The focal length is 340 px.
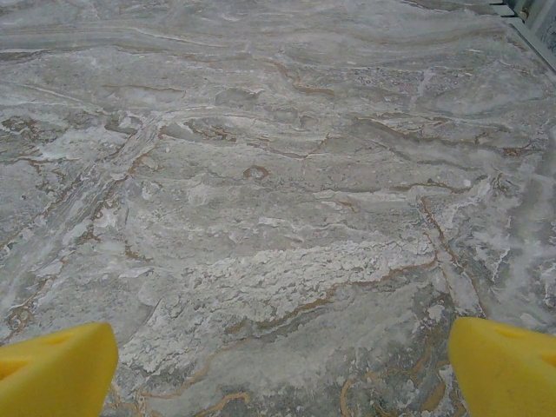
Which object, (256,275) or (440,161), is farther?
(440,161)

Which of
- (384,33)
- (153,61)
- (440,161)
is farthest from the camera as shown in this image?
(384,33)

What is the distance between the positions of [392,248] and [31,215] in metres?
0.197

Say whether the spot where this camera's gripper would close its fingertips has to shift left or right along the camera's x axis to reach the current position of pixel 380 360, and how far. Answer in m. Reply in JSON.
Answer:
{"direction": "right", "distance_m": 0.041}

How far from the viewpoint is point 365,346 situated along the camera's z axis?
0.472 feet

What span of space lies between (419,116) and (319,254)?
0.432 ft

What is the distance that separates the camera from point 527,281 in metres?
0.161

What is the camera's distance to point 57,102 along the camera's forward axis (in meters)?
0.250

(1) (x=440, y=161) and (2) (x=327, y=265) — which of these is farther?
(1) (x=440, y=161)

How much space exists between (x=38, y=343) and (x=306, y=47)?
0.285 meters

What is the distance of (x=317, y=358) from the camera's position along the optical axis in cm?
14.1

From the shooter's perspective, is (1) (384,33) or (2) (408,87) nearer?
(2) (408,87)

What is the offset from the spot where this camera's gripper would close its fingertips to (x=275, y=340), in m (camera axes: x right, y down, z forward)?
(-0.003, 0.022, 0.053)

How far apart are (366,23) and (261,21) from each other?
0.326 ft

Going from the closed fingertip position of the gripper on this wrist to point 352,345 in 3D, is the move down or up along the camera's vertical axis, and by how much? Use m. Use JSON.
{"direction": "down", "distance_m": 0.023}

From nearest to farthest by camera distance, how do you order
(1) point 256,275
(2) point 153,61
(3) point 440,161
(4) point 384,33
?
(1) point 256,275 → (3) point 440,161 → (2) point 153,61 → (4) point 384,33

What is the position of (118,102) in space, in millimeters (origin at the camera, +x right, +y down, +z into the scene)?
(-118, -78, 249)

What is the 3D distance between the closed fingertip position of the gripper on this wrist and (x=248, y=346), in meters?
0.058

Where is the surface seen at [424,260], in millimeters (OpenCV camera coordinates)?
(72, 25, 168)

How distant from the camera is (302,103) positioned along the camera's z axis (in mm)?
244

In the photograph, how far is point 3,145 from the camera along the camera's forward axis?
0.730 feet

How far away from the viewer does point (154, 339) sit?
0.482 ft

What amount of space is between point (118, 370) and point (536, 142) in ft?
0.883

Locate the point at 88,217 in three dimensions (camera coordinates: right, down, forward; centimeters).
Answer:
(-10.6, 0.5, 18.7)

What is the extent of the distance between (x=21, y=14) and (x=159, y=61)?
7.17 inches

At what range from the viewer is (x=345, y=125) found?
0.229 metres

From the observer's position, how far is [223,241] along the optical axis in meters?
0.176
